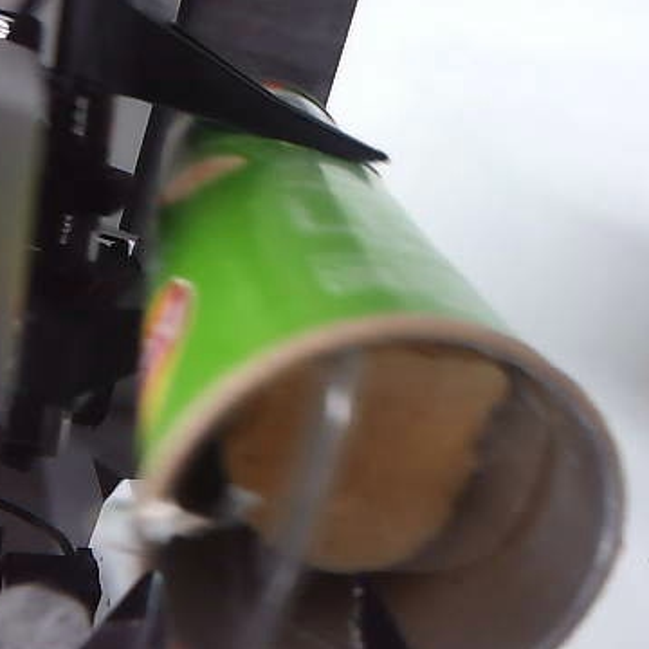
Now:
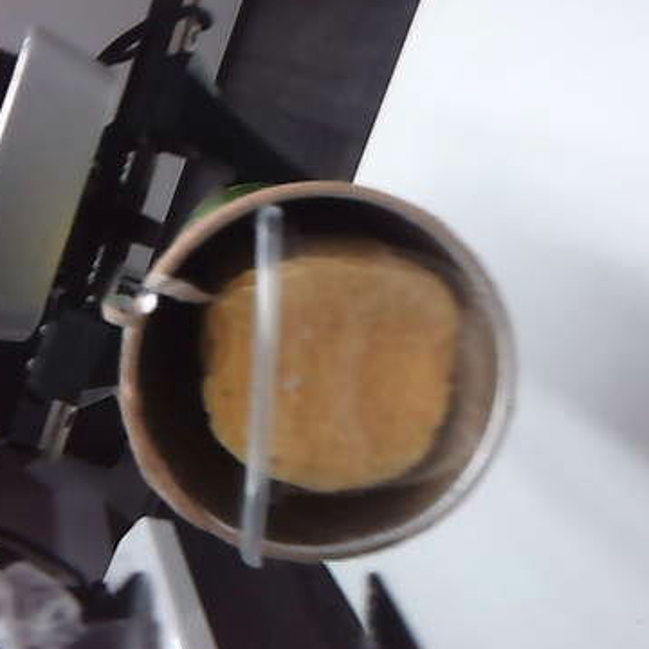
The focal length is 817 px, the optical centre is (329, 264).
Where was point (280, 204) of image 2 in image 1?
moved
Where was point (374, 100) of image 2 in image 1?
[340, 33]
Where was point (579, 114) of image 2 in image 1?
[559, 33]
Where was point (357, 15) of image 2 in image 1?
out of view
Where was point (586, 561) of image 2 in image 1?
hidden
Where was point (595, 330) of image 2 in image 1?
[587, 267]
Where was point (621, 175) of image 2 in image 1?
[607, 97]
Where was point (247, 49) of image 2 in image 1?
out of view
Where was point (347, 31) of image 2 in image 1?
out of view
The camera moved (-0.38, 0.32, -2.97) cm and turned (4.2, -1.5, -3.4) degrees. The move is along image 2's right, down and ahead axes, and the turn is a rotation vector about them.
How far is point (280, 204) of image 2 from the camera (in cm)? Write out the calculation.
Match in image 1: it moved, so can't triangulate
Estimated depth ≈ 15.0 cm
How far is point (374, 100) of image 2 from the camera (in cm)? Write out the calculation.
Match in image 1: (340, 33)
Lens distortion: small
Without the rotation = (340, 33) rotated by (-4.2, 1.5, 3.4) degrees = (373, 98)
Parallax in y = 98 - 100 = -2 px, too small to triangulate
Estimated depth ≈ 194.3 cm
